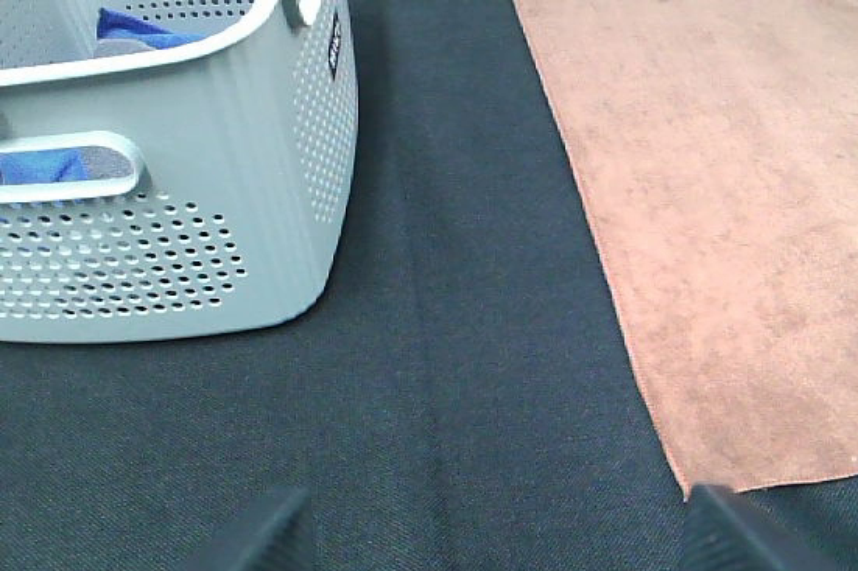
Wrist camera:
**Question:** can u tell if the basket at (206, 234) is left or right of gripper
**Answer:** I'm going with left.

**Question:** How much does the wrist need to advance for the fingertips to be even with the basket? Answer in inches.
**Answer:** Around 11.5 in forward.

